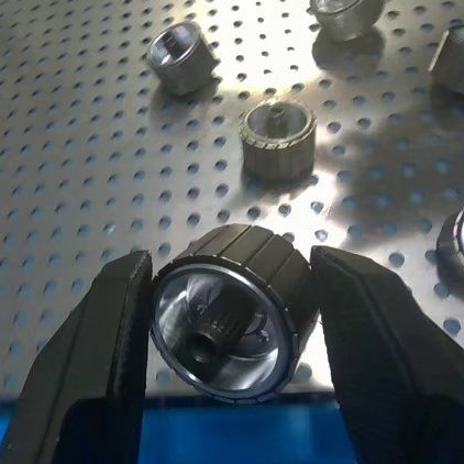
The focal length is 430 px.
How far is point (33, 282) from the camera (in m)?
0.224
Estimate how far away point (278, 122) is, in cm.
21.3
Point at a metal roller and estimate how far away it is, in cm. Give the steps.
Pixel: (235, 310)
Opposite edges: (196, 388), (267, 230)
Apparent span = sqrt((267 - 196)^2 + (388 - 230)^2) = 173 px
True span ≈ 4.0 cm
Depth = focal length * true span / apparent span = 430 * 4.0 / 173 = 9.9 cm
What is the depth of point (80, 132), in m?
0.259
